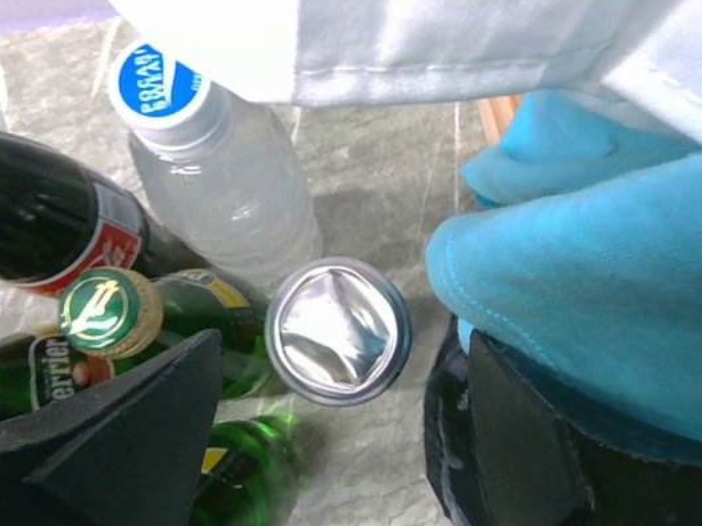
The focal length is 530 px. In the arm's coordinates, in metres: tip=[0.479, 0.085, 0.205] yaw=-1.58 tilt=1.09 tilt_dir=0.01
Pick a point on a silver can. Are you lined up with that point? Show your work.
Silver can: pixel (337, 325)
Going straight down, the gripper lands at: (350, 354)
Gap right in the picture ≈ -0.004 m
Gap up in the picture ≈ 0.011 m
Picture right, in the arm's axes = (cos(yaw), sin(yaw)) = (cos(-1.58), sin(-1.58)) = (-0.009, -1.000)
Picture up, in the arm's axes = (-sin(yaw), cos(yaw)) = (1.000, -0.009)
Move = gap right · picture right + gap up · picture up = -0.004 · (-0.009, -1.000) + 0.011 · (1.000, -0.009) = (0.011, 0.004) m
Target = tip + move = (0.479, 0.085) + (0.011, 0.004) = (0.490, 0.089) m
Length of the move = √(0.011² + 0.004²) = 0.012 m
Lined up (within 0.02 m)? 0.012 < 0.02, so yes
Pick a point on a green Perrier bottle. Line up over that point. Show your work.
Green Perrier bottle: pixel (245, 501)
Going straight down, the gripper lands at: (350, 354)
Gap right in the picture ≈ -0.045 m
Gap up in the picture ≈ -0.058 m
Picture right, in the arm's axes = (cos(yaw), sin(yaw)) = (cos(-1.58), sin(-1.58)) = (-0.009, -1.000)
Picture up, in the arm's axes = (-sin(yaw), cos(yaw)) = (1.000, -0.009)
Move = gap right · picture right + gap up · picture up = -0.045 · (-0.009, -1.000) + (-0.058) · (1.000, -0.009) = (-0.058, 0.046) m
Target = tip + move = (0.479, 0.085) + (-0.058, 0.046) = (0.421, 0.131) m
Length of the move = √((-0.058)² + 0.046²) = 0.074 m
Lined up before the move (within 0.02 m)? 0.074 ≥ 0.02, so no
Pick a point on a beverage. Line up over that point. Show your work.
Beverage: pixel (17, 208)
Going straight down, the gripper lands at: (350, 354)
Gap right in the picture ≈ -0.109 m
Gap up in the picture ≈ 0.045 m
Picture right, in the arm's axes = (cos(yaw), sin(yaw)) = (cos(-1.58), sin(-1.58)) = (-0.009, -1.000)
Picture up, in the arm's axes = (-sin(yaw), cos(yaw)) = (1.000, -0.009)
Move = gap right · picture right + gap up · picture up = -0.109 · (-0.009, -1.000) + 0.045 · (1.000, -0.009) = (0.046, 0.109) m
Target = tip + move = (0.479, 0.085) + (0.046, 0.109) = (0.525, 0.194) m
Length of the move = √(0.046² + 0.109²) = 0.118 m
Lined up before the move (within 0.02 m)? 0.118 ≥ 0.02, so no
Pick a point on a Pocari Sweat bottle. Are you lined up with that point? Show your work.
Pocari Sweat bottle: pixel (221, 175)
Going straight down, the gripper lands at: (350, 354)
Gap right in the picture ≈ -0.044 m
Gap up in the picture ≈ 0.060 m
Picture right, in the arm's axes = (cos(yaw), sin(yaw)) = (cos(-1.58), sin(-1.58)) = (-0.009, -1.000)
Picture up, in the arm's axes = (-sin(yaw), cos(yaw)) = (1.000, -0.009)
Move = gap right · picture right + gap up · picture up = -0.044 · (-0.009, -1.000) + 0.060 · (1.000, -0.009) = (0.060, 0.043) m
Target = tip + move = (0.479, 0.085) + (0.060, 0.043) = (0.539, 0.128) m
Length of the move = √(0.060² + 0.043²) = 0.074 m
Lined up (within 0.02 m)? 0.074 ≥ 0.02, so no
